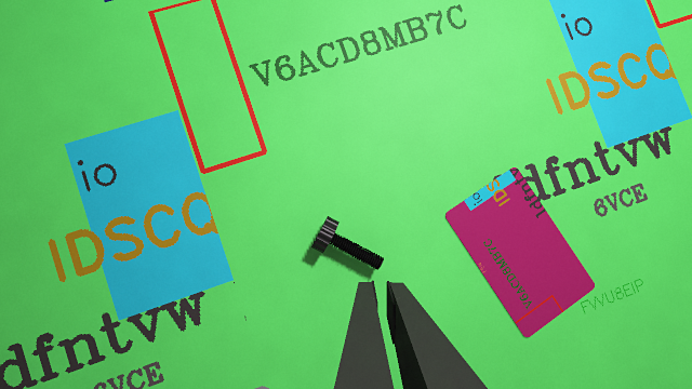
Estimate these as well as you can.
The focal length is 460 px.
Which is nearer the gripper: the card, or the bolt? Use a full sentence. Of the card and the bolt, the fingers are closer to the bolt.
does the gripper's pointing line pass within 3 centimetres of the spot at [266, 201]
Reply YES or NO. NO.
Along the line the hand is pointing, how far ahead of the fingertips does the spot at [65, 93] lie? Answer in centimeters. Roughly is fine. Use a full sentence. Projected onto the approach axis, the distance from the fingertips to the spot at [65, 93] comes to 13 centimetres.
Along the approach vector, what's the offset from the TCP to the spot at [24, 243]? Answer in centimeters. Roughly is fine. Use a full sentence. The gripper's remaining advance to be level with the spot at [24, 243] is 11 centimetres.
